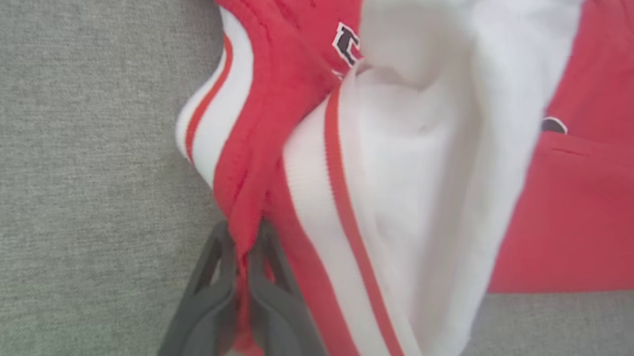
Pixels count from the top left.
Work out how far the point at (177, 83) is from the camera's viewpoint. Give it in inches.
~6.6 inches
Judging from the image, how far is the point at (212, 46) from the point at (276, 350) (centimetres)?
~15.3 centimetres
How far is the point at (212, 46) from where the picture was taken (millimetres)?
~182 millimetres
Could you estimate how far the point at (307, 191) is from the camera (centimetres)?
~9.5 centimetres
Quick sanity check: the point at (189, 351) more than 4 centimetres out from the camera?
yep
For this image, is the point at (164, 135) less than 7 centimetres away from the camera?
nope
